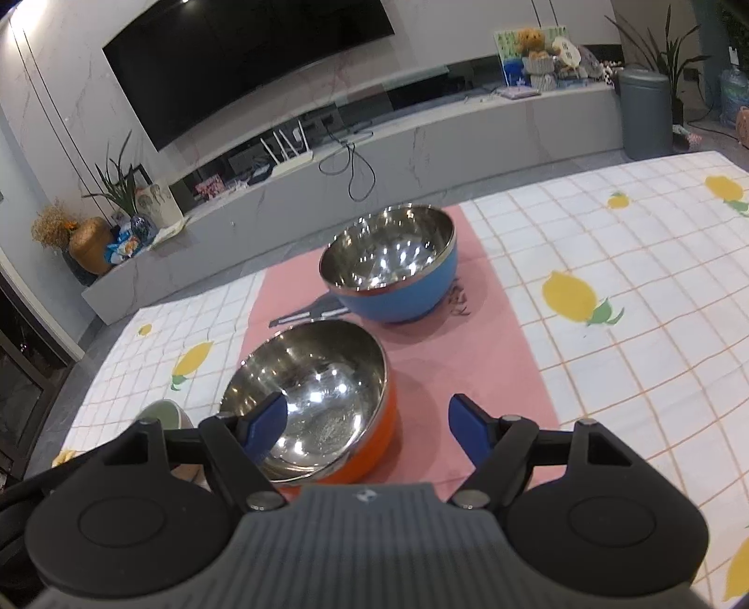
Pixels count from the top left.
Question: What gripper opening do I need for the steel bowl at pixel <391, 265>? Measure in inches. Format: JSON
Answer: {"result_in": 4.7}

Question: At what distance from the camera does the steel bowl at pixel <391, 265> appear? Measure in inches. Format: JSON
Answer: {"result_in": 13.0}

